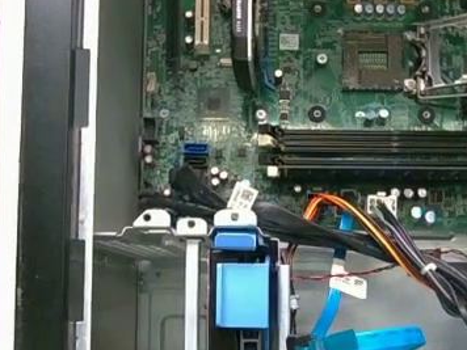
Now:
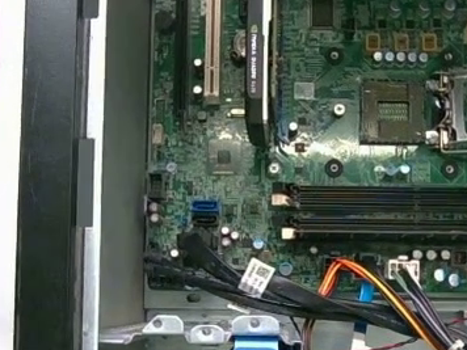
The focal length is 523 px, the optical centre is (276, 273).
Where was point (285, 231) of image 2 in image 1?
[270, 169]
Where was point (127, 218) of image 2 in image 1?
[123, 156]
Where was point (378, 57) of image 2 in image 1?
[359, 9]
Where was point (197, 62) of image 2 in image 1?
[188, 14]
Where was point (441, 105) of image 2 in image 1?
[418, 54]
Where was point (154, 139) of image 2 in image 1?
[148, 87]
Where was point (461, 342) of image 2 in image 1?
[433, 265]
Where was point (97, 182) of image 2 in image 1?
[92, 88]
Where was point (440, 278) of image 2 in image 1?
[417, 215]
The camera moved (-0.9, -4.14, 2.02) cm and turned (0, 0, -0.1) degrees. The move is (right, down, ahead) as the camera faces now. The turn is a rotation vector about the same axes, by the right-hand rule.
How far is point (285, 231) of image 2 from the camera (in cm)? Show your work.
Same point in image 1: (270, 169)
Lens distortion: small
With the camera's turn undone = (270, 169) rotated by (0, 0, 0.1) degrees = (270, 169)
Shift in y = 169 - 231 = -62 px
Pixels from centre = 169 - 273 = -104 px
Depth = (focal length * move down - pixels from centre * move ahead) / shift = (523 * (-4.14) - (-104) * 2.02) / (-62) = (-2165.22 - (-210.08)) / (-62) = -1955.14 / (-62) = 31.5 cm
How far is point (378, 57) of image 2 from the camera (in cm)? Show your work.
Same point in image 1: (359, 9)
Lens distortion: small
With the camera's turn undone = (359, 9) rotated by (0, 0, 0.1) degrees = (359, 9)
Shift in y = 9 - 57 = -48 px
Pixels from centre = 9 - 273 = -264 px
Depth = (focal length * move down - pixels from centre * move ahead) / shift = (523 * (-4.14) - (-264) * 2.02) / (-48) = (-2165.22 - (-533.28)) / (-48) = -1631.94 / (-48) = 34.0 cm
